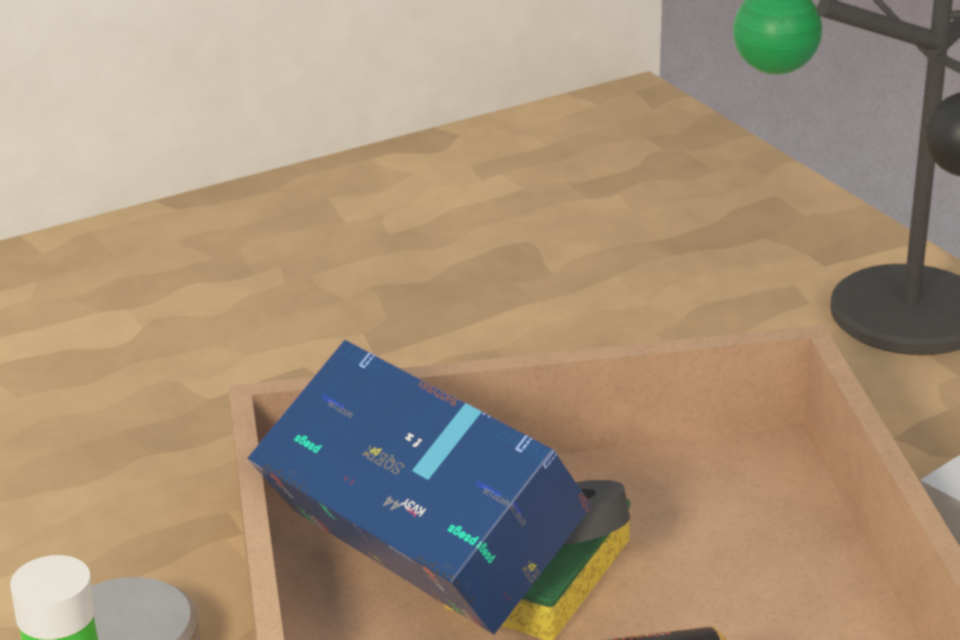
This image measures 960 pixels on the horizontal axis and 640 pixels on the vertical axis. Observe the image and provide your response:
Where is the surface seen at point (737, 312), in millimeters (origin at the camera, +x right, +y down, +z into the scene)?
(194, -6, 1540)

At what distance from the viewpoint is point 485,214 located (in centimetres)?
168.3

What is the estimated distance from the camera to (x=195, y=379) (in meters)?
1.471

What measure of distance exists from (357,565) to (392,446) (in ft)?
0.401

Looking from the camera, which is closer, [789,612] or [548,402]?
[789,612]

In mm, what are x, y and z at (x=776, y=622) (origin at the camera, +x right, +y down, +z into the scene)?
(177, 181, 1221)

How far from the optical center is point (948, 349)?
148.0 cm

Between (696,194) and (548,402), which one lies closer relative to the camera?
(548,402)

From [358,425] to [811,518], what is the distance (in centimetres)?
31.0

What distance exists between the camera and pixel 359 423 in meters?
1.206

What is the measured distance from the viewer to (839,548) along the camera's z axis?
1.282 metres

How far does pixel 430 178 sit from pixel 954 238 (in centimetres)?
149.9

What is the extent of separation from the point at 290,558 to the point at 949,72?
8.301 feet

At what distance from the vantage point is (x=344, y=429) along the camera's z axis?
47.54 inches

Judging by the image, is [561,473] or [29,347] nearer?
[561,473]

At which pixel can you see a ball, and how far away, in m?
[777,34], 1.508 m

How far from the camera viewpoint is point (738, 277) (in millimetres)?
1586

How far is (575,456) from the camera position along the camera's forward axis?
137.4cm
